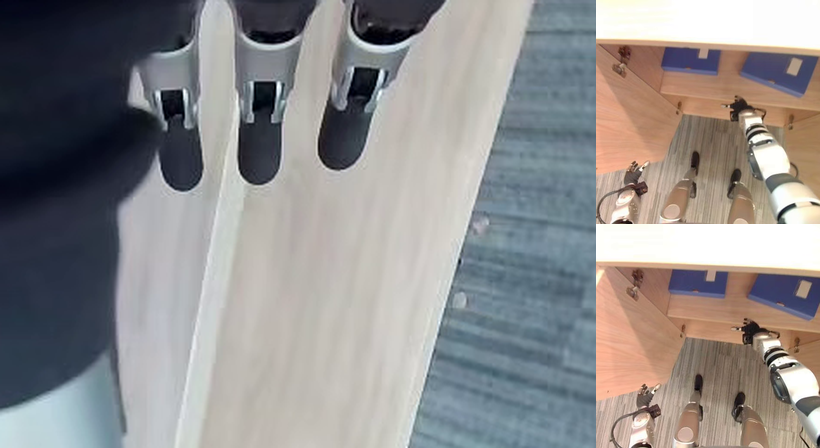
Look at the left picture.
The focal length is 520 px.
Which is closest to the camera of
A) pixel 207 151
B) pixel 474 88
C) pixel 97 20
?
pixel 97 20

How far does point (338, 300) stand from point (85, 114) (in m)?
0.55

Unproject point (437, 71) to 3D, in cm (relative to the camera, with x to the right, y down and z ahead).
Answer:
(13.0, -14.3, 56.6)

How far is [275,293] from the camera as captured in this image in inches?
24.25

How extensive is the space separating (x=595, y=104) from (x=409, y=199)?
0.596ft

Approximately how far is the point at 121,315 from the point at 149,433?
0.05 metres

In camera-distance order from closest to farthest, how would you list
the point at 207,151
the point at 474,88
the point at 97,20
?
the point at 97,20, the point at 207,151, the point at 474,88

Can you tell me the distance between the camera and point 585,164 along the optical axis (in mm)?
567

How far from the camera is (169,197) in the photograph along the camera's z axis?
19.9 centimetres

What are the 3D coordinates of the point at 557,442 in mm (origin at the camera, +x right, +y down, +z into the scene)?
(257, 221, 555)

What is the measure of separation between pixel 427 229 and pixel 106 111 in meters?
0.53

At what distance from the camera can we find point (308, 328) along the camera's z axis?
0.60m

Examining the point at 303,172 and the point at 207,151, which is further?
the point at 303,172

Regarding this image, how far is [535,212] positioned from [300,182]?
9.35 inches

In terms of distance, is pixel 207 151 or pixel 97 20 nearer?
pixel 97 20

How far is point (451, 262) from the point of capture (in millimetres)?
588

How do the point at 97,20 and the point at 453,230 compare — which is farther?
the point at 453,230

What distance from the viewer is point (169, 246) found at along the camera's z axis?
7.82 inches

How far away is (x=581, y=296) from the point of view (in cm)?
55.8

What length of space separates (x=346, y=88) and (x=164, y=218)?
0.09 m

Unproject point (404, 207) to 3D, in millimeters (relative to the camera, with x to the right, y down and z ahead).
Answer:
(106, -15, 569)

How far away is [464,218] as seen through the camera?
59.0 centimetres

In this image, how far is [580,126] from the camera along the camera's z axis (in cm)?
57.0
